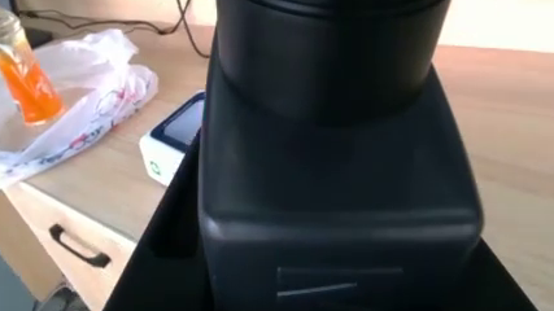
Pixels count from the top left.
Is the spot at (339, 254) or the bottle at (27, 71) the nearer one?
the spot at (339, 254)
Work out how far the spot at (545, 144) is from the camera's viewpoint. A rough figure will do.
42 cm
Checking: how far is the spot at (404, 261) from my camera right now? A rough figure will do.
6 cm
